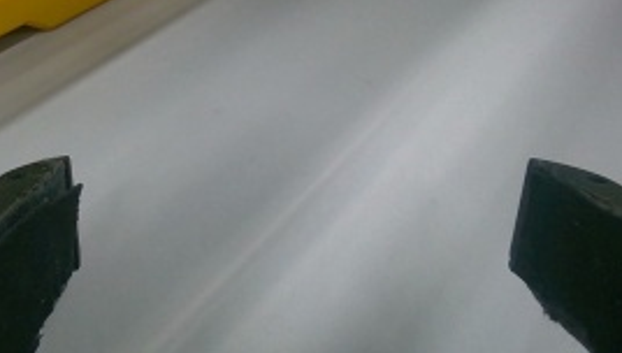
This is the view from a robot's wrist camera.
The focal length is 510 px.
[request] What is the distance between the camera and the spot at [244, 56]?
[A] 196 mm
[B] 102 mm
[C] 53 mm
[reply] [A] 196 mm
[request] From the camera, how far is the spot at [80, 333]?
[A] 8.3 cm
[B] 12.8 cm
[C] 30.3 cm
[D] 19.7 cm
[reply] [B] 12.8 cm
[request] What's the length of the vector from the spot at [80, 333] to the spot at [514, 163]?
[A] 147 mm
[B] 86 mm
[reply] [A] 147 mm
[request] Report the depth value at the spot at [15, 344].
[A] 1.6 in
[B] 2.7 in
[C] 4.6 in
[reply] [B] 2.7 in
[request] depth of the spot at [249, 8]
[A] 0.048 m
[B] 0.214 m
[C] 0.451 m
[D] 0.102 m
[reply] [B] 0.214 m
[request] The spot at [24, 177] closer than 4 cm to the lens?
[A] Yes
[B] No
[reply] [B] No
